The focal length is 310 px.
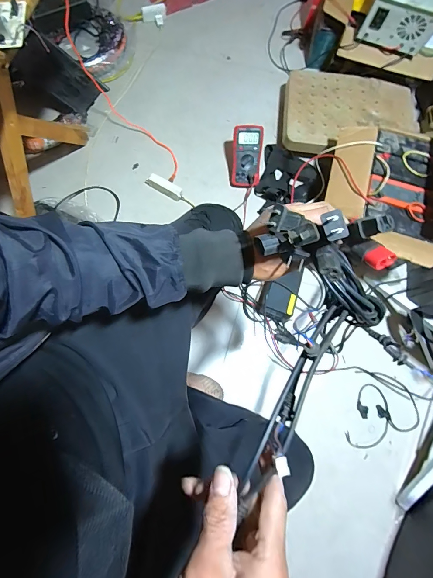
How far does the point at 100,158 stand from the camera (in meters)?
1.000

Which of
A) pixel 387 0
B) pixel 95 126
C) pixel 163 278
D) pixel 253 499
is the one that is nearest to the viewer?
pixel 253 499

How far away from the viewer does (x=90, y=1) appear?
1018 millimetres

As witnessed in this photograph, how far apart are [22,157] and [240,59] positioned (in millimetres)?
933

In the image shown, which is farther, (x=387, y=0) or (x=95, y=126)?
(x=95, y=126)

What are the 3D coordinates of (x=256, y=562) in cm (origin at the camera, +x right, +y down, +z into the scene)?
(2.5, 18.6, 24.9)

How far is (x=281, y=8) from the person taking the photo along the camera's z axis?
1192 mm

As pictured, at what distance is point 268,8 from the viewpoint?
3.924 ft

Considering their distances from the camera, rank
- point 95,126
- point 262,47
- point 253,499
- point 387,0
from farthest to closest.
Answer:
point 262,47
point 95,126
point 387,0
point 253,499

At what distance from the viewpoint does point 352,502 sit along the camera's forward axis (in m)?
0.840

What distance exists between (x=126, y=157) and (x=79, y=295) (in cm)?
85.1

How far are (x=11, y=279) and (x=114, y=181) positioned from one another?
0.831m

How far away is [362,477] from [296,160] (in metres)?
0.876

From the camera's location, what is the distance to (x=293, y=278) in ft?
2.901

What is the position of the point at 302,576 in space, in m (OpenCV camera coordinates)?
(0.177, 0.609, 0.787)

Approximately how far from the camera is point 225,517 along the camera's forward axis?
0.863 feet

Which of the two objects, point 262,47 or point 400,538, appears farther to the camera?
point 262,47

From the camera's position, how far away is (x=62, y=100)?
922 millimetres

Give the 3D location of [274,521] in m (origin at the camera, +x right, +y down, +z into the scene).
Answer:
(0.041, 0.170, 0.266)

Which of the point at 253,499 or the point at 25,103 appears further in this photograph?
the point at 25,103

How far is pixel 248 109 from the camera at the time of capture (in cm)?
104.7

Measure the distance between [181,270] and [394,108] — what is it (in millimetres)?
1058

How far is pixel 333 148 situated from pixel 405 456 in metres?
0.814
